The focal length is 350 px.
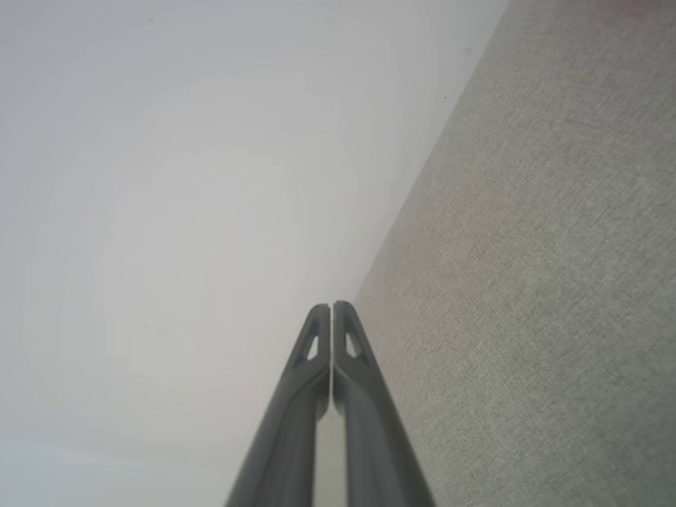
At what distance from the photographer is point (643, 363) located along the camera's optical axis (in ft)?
0.435

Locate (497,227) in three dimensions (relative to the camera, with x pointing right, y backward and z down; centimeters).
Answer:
(10.2, -22.5, -1.6)

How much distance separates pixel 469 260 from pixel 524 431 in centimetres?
10.8

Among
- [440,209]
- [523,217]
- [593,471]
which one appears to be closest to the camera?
[593,471]

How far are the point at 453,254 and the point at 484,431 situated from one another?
0.119m

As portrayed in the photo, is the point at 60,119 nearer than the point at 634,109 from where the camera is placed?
No

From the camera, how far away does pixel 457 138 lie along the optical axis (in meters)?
0.314

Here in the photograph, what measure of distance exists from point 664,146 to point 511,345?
0.372ft

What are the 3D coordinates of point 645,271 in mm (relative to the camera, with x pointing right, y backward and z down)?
(123, -140, 7)

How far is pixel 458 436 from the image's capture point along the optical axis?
20.7 cm

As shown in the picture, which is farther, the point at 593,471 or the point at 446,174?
the point at 446,174

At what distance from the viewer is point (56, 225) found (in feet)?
1.567

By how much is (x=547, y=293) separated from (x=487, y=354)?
49 millimetres

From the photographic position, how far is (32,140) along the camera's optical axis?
414 millimetres

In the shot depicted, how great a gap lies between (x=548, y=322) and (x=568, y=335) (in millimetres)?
12

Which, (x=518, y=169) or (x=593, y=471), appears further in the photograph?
(x=518, y=169)

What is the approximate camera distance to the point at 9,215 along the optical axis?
454 millimetres

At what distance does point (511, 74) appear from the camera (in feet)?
0.861

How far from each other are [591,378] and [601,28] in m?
0.190

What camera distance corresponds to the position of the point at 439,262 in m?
0.276

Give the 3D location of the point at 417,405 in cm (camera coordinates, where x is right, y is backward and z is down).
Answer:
(5.7, -25.1, 10.9)

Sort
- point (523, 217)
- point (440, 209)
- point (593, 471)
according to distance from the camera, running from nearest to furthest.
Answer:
point (593, 471) < point (523, 217) < point (440, 209)

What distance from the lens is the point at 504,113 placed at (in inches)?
10.07
